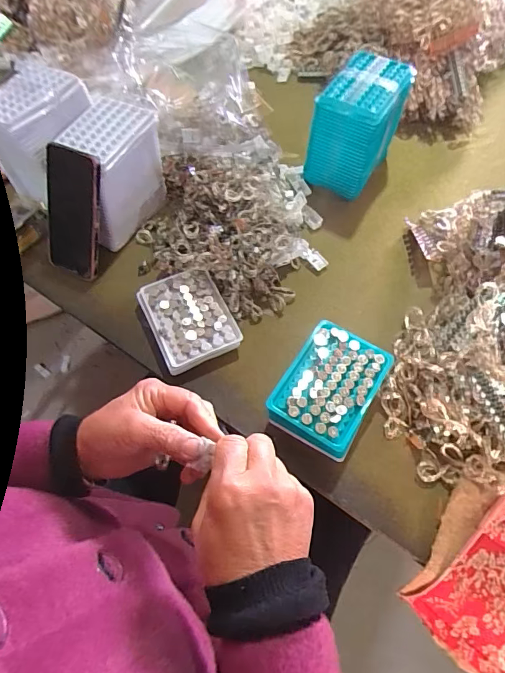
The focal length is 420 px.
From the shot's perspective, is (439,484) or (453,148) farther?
(453,148)

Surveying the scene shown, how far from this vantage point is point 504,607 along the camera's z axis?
1.318 ft

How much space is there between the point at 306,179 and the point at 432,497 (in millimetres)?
483

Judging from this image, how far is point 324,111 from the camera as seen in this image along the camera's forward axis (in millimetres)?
575

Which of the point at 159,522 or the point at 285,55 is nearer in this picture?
the point at 159,522

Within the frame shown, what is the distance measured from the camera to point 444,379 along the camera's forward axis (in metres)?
0.49

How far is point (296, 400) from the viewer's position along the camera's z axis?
0.46 meters

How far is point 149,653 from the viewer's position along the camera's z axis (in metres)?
0.27

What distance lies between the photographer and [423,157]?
708 millimetres

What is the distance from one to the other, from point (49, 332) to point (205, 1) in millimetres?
979

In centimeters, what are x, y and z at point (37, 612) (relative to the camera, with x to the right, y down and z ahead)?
(-12.2, 15.6, 23.9)

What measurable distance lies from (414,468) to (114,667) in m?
0.35

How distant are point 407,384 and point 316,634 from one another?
0.31 metres

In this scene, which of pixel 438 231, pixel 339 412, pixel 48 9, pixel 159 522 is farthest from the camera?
pixel 48 9

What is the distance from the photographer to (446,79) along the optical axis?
70.6cm

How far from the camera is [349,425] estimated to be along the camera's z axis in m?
0.45

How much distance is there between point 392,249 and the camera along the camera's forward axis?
0.61m

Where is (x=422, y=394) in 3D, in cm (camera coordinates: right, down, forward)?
(20.0, 6.8, 49.7)

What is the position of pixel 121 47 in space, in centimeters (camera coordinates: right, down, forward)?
(-19.4, -42.8, 62.8)

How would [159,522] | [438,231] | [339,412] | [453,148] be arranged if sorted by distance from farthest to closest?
1. [453,148]
2. [438,231]
3. [159,522]
4. [339,412]

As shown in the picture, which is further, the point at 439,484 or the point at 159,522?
the point at 159,522

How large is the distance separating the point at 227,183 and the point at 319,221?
149 mm

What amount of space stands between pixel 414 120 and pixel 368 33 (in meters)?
0.18
